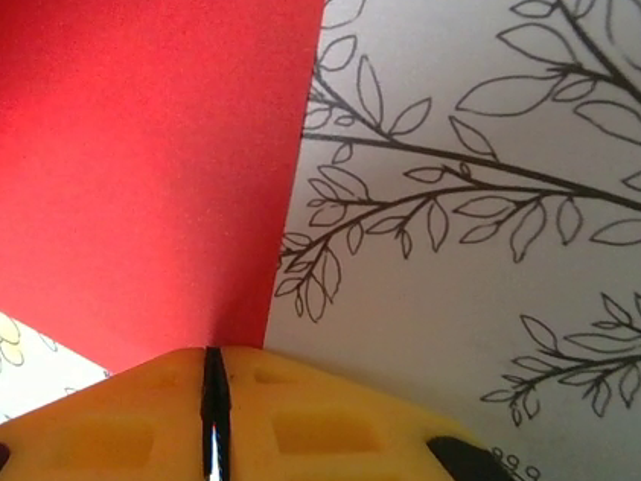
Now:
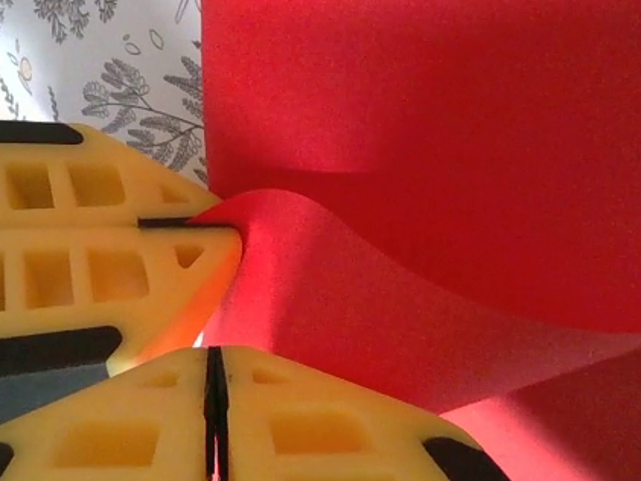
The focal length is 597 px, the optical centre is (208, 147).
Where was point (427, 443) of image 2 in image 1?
on the gripper
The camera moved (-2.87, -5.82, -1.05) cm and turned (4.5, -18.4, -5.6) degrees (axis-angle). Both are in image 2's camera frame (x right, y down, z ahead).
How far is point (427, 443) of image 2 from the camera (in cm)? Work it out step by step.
In image 1: it moves with the camera, so can't triangulate
Depth ≈ 6.2 cm
